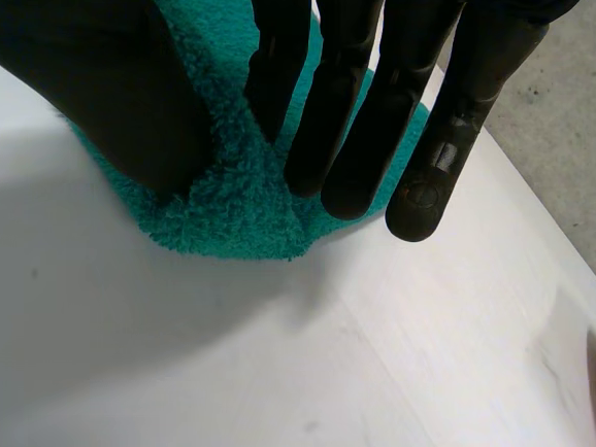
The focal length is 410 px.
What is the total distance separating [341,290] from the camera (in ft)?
0.581

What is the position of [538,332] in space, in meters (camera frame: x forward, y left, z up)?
(0.299, -0.177, -0.080)

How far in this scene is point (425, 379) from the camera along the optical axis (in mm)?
182

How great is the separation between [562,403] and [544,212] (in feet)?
1.274

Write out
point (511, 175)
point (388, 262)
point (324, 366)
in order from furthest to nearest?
1. point (511, 175)
2. point (388, 262)
3. point (324, 366)

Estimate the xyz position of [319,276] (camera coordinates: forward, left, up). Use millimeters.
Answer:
(173, -9, -23)

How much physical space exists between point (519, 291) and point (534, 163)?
0.358m

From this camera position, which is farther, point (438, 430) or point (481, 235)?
point (481, 235)

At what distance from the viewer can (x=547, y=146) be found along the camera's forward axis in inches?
22.96

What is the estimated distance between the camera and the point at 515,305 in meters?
0.297

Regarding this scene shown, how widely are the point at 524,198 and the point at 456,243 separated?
1.010ft

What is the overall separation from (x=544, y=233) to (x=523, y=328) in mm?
265

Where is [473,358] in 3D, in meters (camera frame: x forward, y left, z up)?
(0.218, -0.094, -0.073)

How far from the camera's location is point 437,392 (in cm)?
18.2

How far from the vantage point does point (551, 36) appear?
55.4 cm

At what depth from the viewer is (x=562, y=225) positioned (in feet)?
1.945

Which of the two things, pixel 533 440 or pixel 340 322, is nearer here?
pixel 340 322

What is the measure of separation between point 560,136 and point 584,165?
1.98 inches

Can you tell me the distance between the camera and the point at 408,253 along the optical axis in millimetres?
232

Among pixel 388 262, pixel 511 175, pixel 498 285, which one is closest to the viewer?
pixel 388 262

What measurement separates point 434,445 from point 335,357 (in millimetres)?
56

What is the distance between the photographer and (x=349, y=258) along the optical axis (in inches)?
7.63

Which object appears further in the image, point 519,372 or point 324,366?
point 519,372
